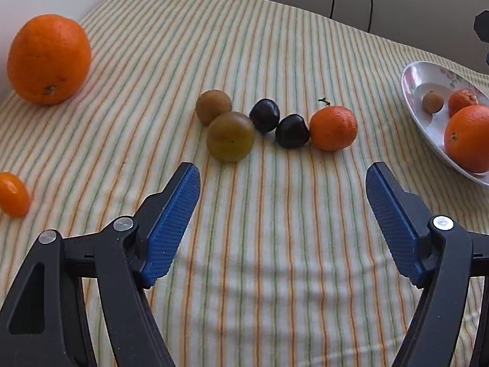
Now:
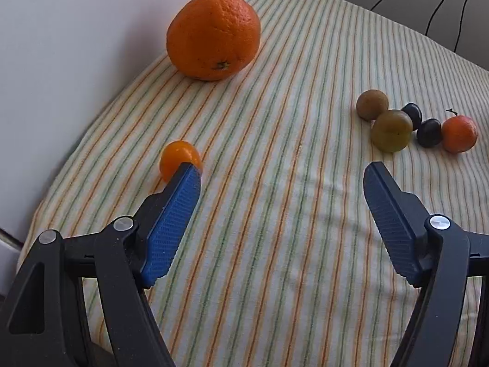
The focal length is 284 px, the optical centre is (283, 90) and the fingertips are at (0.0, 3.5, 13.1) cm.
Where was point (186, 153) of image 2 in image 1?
[9, 184]
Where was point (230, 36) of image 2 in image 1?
[46, 61]
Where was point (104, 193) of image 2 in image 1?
out of view
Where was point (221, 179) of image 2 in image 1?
[46, 205]
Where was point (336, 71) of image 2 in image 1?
[186, 72]
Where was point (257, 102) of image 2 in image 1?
[88, 121]
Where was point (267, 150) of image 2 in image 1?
[90, 172]
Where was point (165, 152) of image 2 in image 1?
out of view
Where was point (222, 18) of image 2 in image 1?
[35, 45]
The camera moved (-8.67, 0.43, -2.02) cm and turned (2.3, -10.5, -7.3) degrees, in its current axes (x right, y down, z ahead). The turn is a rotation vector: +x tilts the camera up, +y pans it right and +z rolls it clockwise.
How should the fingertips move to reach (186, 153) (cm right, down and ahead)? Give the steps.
In image 1: (9, 184)
Lens distortion: too large to triangulate
Depth ≈ 13.3 cm
Right of the camera ≈ -4.8 cm
Down from the camera ≈ 3.1 cm
From the fingertips = (right, down, depth) - fingertips = (-4.8, 3.1, 13.3) - (0.0, 3.5, 13.1) = (-4.8, -0.4, 0.2) cm
Between the fingers? maybe
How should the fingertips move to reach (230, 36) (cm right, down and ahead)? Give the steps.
In image 1: (46, 61)
Lens distortion: too large to triangulate
Depth ≈ 17.9 cm
Right of the camera = (x - centre x) * depth / focal length = (230 - 283) * 17.9 / 284 = -3.3 cm
Down from the camera = (y - centre y) * depth / focal length = (36 - 90) * 17.9 / 284 = -3.4 cm
From the fingertips = (right, down, depth) - fingertips = (-3.3, -3.4, 17.9) - (0.0, 3.5, 13.1) = (-3.3, -6.9, 4.8) cm
Between the fingers? no
